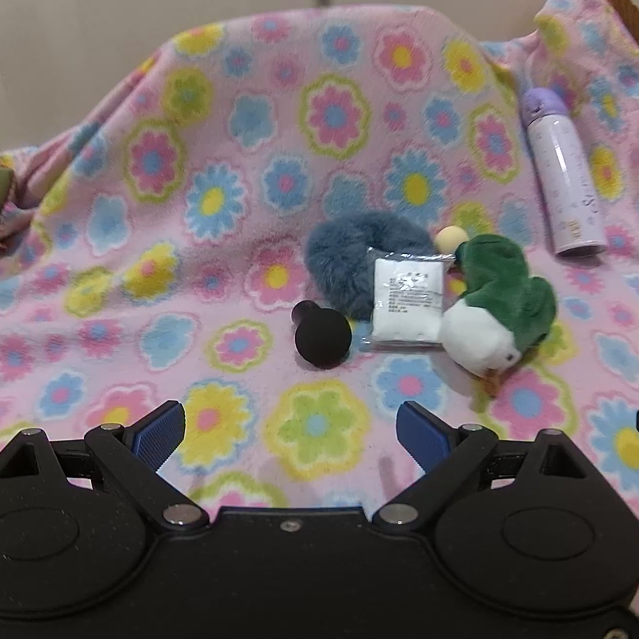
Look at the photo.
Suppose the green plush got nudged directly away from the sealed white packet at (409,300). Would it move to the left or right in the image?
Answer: right
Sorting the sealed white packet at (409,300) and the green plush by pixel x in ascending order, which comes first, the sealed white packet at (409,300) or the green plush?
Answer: the sealed white packet
